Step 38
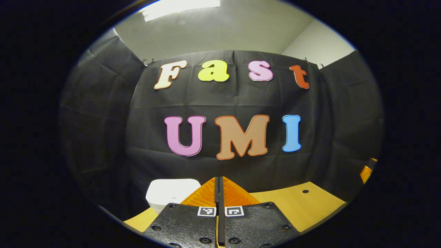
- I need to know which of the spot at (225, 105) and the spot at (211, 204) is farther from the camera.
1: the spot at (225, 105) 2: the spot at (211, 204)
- 1
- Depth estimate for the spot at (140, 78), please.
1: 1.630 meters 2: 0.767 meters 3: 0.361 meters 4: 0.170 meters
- 2
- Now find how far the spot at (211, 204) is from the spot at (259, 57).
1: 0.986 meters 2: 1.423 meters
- 1
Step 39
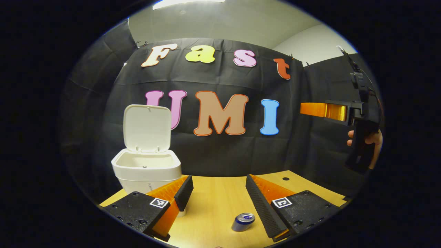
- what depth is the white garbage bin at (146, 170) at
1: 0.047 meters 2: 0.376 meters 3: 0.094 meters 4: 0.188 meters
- 4
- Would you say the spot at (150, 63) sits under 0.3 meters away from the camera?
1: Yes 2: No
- 2
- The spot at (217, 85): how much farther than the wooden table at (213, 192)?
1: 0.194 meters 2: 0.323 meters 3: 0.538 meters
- 1
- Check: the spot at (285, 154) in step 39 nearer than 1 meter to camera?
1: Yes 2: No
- 1
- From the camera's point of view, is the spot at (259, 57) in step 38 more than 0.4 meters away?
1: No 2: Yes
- 2
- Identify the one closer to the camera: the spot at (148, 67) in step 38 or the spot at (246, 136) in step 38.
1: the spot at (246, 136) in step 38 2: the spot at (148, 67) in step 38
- 1
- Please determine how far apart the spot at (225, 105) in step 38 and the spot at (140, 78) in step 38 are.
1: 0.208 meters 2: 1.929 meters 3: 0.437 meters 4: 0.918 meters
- 4
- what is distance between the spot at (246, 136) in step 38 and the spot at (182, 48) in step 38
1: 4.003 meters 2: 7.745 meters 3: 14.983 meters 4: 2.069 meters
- 4
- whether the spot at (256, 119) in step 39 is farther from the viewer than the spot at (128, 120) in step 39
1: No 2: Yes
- 2
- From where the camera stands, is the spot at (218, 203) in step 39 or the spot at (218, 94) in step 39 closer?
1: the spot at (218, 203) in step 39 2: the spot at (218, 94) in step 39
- 1
